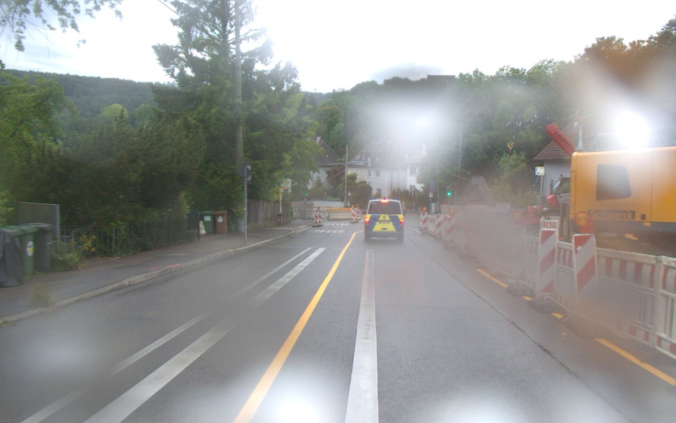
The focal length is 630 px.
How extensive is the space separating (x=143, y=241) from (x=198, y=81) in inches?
460

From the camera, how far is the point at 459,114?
79.1 m

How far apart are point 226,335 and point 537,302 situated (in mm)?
5447

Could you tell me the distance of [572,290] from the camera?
9639 mm

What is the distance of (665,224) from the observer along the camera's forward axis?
35.0 ft

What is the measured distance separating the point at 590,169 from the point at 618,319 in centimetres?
431

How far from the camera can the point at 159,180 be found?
1974 cm

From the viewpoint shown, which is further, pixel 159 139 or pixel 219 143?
pixel 219 143

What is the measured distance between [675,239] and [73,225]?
55.4ft

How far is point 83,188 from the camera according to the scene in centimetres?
1811

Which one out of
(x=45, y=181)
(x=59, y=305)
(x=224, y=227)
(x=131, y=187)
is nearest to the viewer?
(x=59, y=305)

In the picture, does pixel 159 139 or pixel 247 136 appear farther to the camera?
pixel 247 136

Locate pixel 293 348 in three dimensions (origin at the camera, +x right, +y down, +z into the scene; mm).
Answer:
(-497, 1453, 7040)

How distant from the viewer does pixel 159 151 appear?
2007 cm

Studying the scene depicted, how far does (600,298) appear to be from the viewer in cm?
837

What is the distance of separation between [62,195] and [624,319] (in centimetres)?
1520

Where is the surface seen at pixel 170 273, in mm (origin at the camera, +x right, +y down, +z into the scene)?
(-3852, 1368, 14590)

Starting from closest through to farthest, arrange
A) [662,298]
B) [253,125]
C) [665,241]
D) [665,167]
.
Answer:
[662,298] → [665,167] → [665,241] → [253,125]

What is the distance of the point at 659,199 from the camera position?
10815 mm

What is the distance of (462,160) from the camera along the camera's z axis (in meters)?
78.6

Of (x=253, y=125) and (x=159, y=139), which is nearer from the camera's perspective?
(x=159, y=139)

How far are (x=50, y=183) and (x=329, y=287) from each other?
10253 millimetres

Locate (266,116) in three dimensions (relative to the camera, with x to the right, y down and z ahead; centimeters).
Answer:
(-343, -435, 3020)
